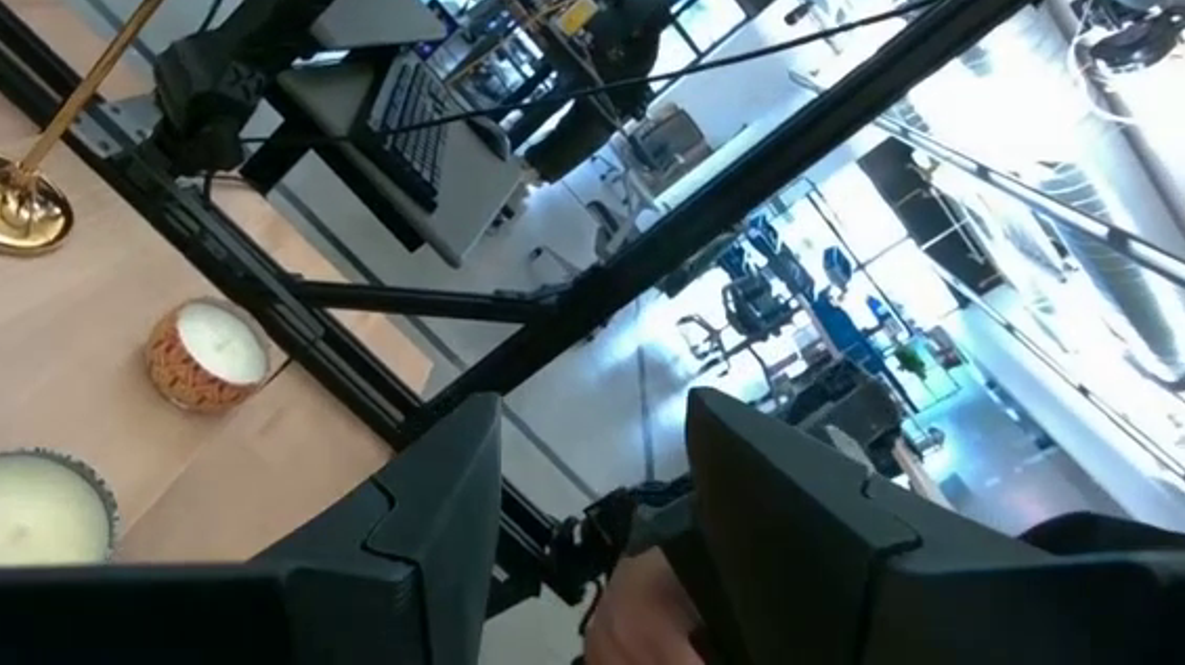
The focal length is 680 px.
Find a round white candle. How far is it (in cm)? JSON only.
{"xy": [223, 347], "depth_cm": 37.2}
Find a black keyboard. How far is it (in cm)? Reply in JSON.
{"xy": [405, 101], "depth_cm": 107.9}
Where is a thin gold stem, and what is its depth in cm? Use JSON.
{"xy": [51, 131], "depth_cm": 34.6}
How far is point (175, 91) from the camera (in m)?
0.581
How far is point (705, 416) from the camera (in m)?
0.096
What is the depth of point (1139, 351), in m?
4.208
